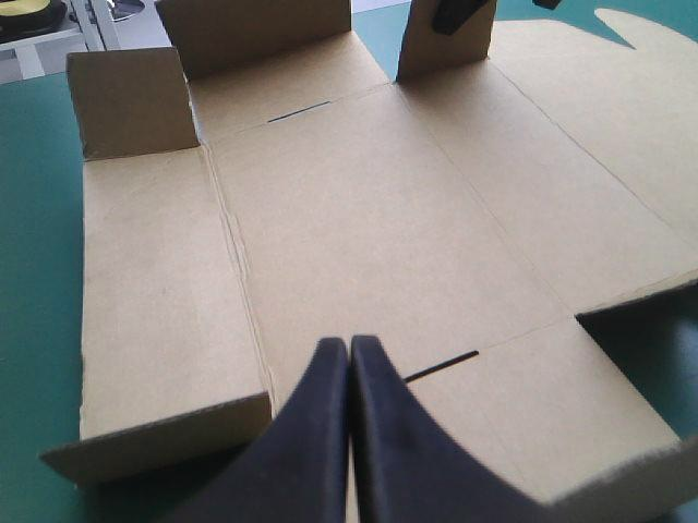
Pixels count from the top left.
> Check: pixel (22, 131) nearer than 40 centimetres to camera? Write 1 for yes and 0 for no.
0
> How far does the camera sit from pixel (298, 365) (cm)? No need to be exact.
Somewhere near 29 centimetres.
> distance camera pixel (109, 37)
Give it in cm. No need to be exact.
186 centimetres.
